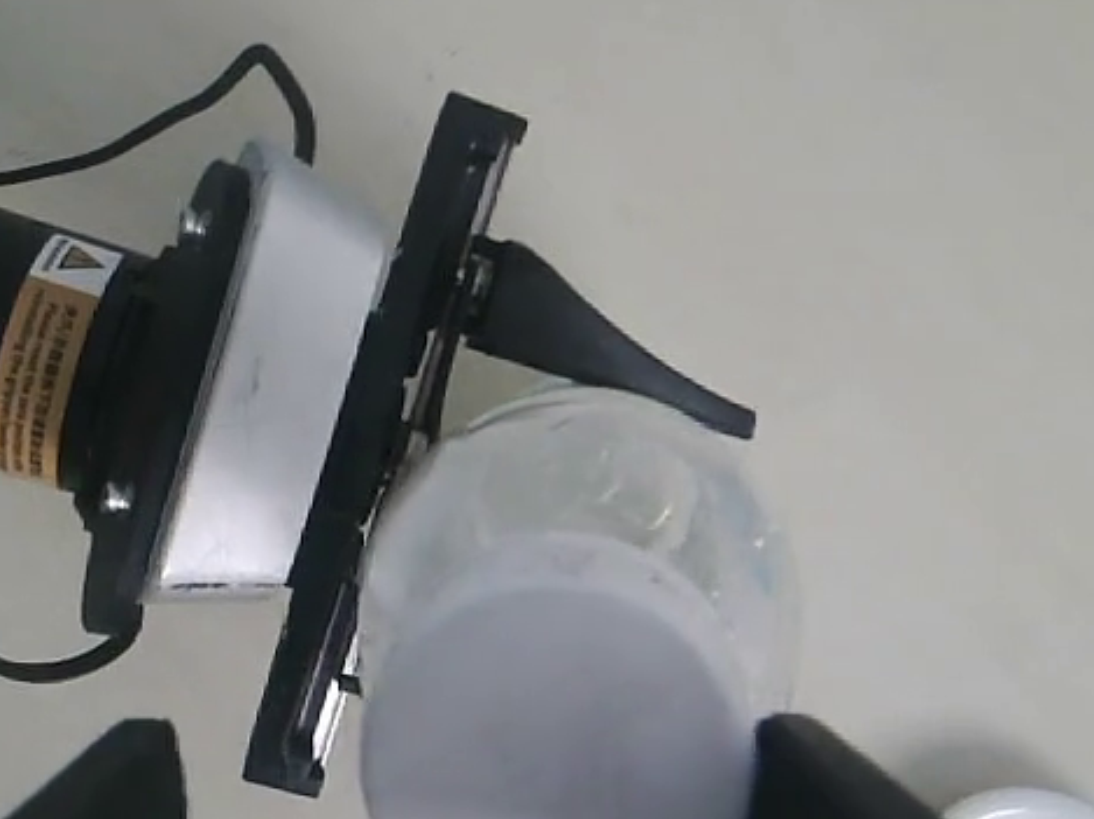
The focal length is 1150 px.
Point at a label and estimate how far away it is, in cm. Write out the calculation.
Pixel: (68, 281)
Opposite edges: (12, 474), (78, 241)
Size in pixels = √((78 - 12)² + (474 - 241)²) = 242 px
True size ≈ 5.2 cm
Distance = focal length × true size / size in pixels = 1150 × 5.2 / 242 = 24.7 cm
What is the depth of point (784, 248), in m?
0.35
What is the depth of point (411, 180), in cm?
38.3
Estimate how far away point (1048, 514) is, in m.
0.32
